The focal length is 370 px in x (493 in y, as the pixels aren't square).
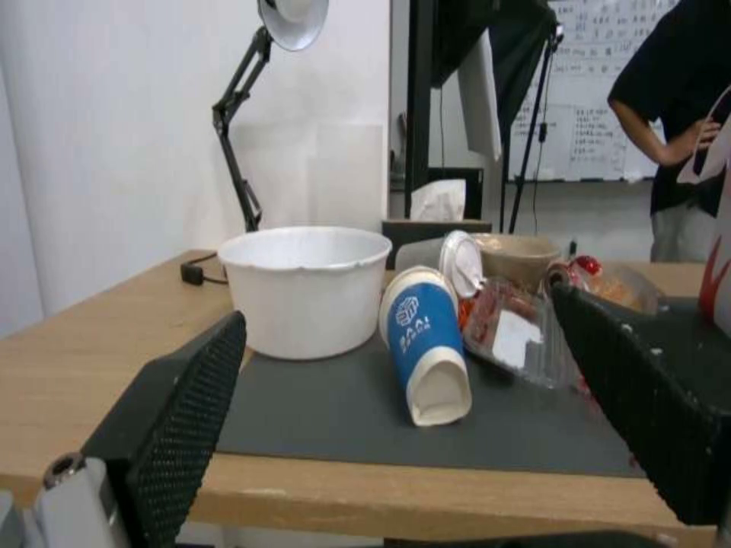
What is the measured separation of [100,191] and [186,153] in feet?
0.767

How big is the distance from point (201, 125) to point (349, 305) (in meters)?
0.626

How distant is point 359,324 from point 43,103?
91.5 cm

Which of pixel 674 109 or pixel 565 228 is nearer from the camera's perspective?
pixel 674 109

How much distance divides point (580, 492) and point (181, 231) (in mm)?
894

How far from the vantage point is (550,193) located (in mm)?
2799

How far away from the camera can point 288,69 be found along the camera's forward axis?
2.655 ft

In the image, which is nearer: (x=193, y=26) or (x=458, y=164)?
(x=193, y=26)

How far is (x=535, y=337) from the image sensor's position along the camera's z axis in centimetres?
43.2

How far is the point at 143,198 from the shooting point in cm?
88.2

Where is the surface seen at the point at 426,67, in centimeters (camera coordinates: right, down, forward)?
(14.7, -39.7, 91.9)

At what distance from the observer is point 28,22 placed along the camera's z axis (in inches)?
31.94

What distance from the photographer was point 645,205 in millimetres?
2779

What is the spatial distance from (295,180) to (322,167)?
9.1 centimetres

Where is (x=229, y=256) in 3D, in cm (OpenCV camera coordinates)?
(-17.6, -2.4, 47.5)

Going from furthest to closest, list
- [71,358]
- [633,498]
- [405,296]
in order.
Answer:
[71,358], [405,296], [633,498]

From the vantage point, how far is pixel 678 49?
1.160 metres

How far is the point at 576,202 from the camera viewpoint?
9.196 feet

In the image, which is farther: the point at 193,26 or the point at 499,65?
the point at 499,65

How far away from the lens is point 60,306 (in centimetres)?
94.9

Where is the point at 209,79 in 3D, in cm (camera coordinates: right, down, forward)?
(-35.0, -33.6, 82.1)

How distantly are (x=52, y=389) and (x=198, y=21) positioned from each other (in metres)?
0.664

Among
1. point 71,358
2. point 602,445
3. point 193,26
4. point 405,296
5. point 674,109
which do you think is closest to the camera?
point 602,445
